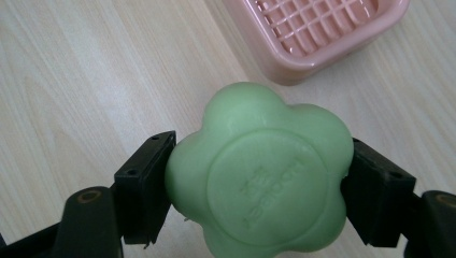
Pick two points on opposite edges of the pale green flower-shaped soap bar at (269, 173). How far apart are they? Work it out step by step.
Actual size ≈ 5.7 cm
Opposite edges: (169, 163), (340, 181)
Apparent size = √((340 - 169)² + (181 - 163)²) = 172 px
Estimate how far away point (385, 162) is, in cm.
7.2
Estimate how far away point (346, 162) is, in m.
0.078
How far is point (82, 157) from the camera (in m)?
0.164
